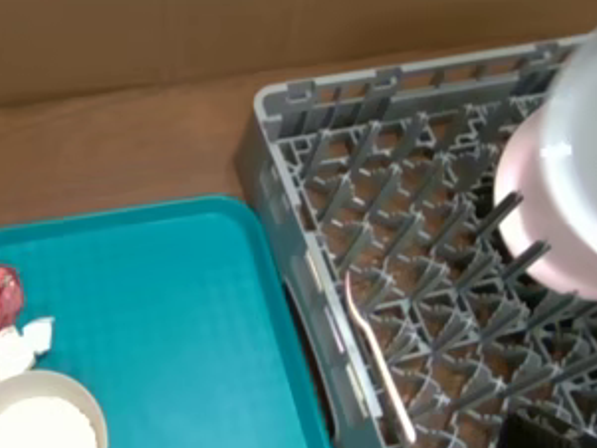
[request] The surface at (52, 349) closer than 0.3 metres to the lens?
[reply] No
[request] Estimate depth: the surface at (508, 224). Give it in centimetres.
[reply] 63.8 centimetres
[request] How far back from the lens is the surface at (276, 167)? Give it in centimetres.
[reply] 60.1 centimetres
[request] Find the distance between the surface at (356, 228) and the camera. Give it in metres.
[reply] 0.675 metres
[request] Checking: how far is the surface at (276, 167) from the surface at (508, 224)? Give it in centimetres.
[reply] 22.3 centimetres
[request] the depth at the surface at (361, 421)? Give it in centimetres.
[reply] 52.7 centimetres
